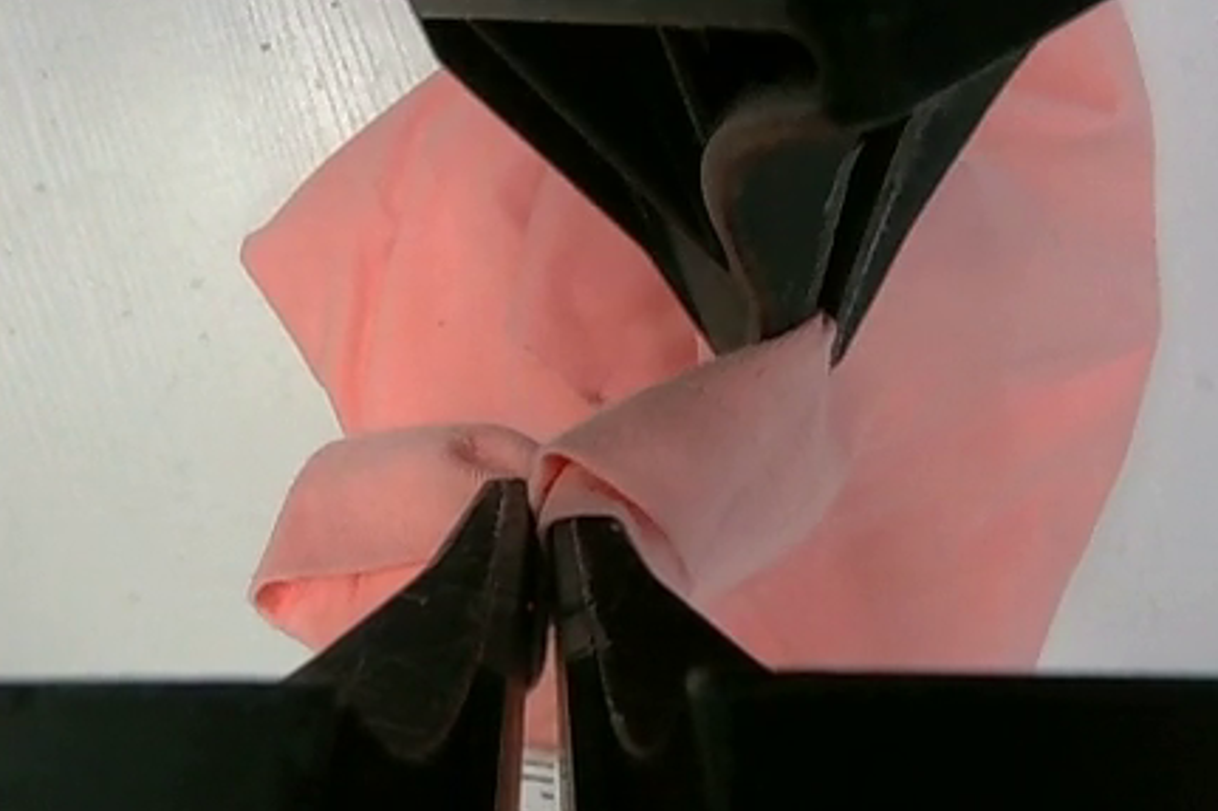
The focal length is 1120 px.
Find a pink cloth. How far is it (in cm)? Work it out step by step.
Position in the image: (885, 510)
Endpoints: (306, 356), (1153, 335)
Size in pixels = √((1153 - 306)² + (356 - 335)²) = 847 px
Real size ≈ 24.3 cm
Distance = focal length × real size / size in pixels = 1120 × 24.3 / 847 = 32.1 cm
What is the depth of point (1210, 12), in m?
0.288
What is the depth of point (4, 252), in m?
0.357
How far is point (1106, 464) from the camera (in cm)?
31.3
